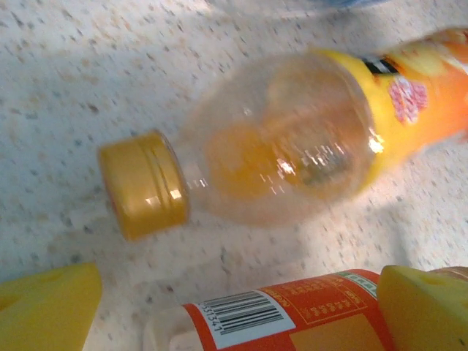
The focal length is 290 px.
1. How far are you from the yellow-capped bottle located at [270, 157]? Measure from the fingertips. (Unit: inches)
Approximately 1.6 inches
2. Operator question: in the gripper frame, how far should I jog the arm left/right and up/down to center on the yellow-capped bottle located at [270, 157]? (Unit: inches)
0.4 inches right / 1.5 inches up
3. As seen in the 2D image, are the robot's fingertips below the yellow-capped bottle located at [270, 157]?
Yes
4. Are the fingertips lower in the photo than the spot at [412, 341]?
No
